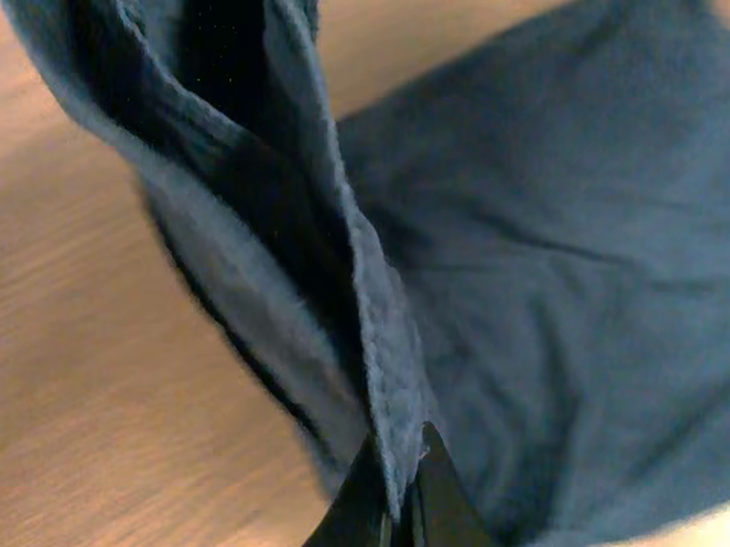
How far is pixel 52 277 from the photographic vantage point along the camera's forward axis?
0.999 feet

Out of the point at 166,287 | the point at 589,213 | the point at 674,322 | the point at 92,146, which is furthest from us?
the point at 92,146

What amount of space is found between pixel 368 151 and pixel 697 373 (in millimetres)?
216

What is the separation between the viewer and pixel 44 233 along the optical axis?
0.314 m

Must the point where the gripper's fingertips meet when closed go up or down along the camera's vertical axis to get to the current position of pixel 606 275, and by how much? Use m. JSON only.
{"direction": "up", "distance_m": 0.033}

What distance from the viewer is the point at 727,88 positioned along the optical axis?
0.278 metres

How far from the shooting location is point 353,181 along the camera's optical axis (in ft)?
0.962

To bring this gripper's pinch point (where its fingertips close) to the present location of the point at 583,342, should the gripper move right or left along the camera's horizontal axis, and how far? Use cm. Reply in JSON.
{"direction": "right", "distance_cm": 10.5}

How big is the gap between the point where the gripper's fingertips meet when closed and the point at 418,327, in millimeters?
167

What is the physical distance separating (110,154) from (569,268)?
0.942 feet

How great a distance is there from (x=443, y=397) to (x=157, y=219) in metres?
0.198

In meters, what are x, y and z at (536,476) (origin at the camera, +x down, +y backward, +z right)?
(0.097, -0.228, 0.082)

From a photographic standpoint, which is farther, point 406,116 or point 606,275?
point 406,116

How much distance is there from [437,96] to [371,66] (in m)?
0.048

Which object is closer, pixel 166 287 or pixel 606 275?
pixel 606 275

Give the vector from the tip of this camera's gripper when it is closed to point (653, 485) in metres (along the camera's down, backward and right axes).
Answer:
(0.066, -0.124, 0.128)

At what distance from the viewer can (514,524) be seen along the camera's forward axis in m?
0.222

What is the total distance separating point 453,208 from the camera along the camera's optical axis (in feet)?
0.916

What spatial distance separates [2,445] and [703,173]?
0.413 m

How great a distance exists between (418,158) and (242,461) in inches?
7.58

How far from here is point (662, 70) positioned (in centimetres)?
28.8

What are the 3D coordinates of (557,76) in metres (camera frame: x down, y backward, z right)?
(-0.122, -0.296, 0.120)

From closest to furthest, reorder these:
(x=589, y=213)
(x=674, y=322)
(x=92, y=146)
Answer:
(x=674, y=322) → (x=589, y=213) → (x=92, y=146)

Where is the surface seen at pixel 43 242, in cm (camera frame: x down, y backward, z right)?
(-1.9, -31.2, -19.2)

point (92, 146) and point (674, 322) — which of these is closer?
point (674, 322)

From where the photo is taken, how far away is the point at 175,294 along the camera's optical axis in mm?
290

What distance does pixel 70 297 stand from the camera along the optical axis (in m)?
0.299
